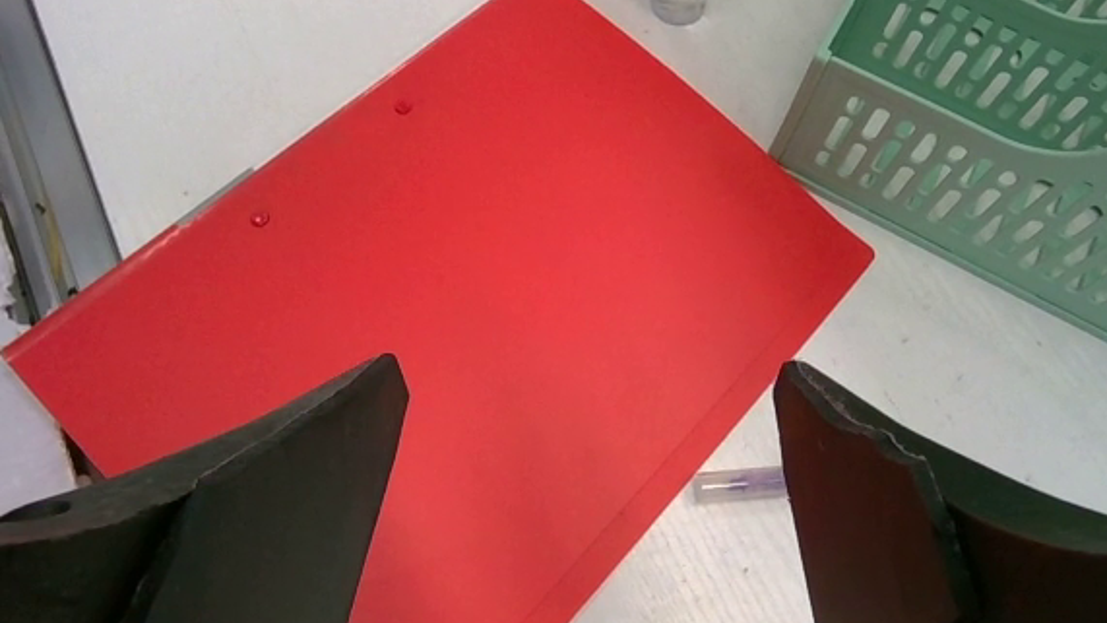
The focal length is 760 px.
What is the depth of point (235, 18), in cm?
41.1
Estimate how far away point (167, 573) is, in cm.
7.3
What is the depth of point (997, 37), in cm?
36.2
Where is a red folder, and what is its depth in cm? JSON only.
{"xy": [588, 272], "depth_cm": 35.8}
